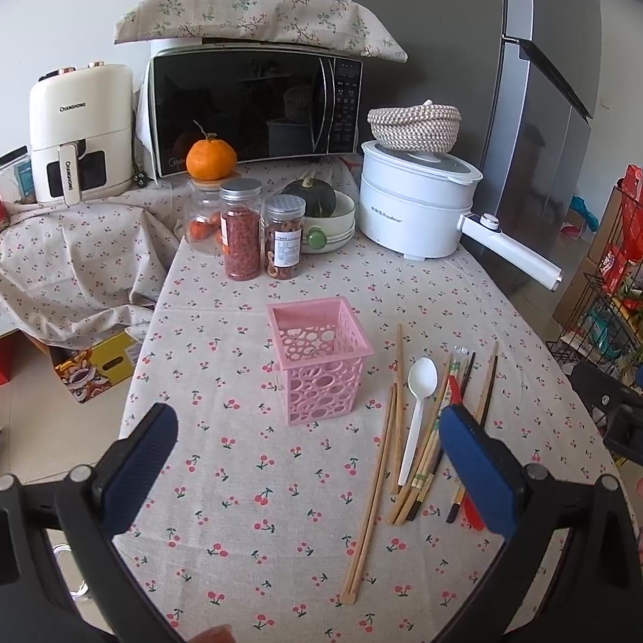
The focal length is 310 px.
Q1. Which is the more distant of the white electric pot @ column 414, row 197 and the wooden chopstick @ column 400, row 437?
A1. white electric pot

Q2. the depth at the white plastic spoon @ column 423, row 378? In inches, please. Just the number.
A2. 13.4

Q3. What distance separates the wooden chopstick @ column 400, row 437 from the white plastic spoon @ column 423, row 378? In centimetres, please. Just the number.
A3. 8.4

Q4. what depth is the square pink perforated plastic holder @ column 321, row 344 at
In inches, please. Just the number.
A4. 12.9

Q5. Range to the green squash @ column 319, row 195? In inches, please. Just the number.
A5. 19.5

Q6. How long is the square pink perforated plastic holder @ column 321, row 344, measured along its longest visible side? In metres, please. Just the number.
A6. 0.118

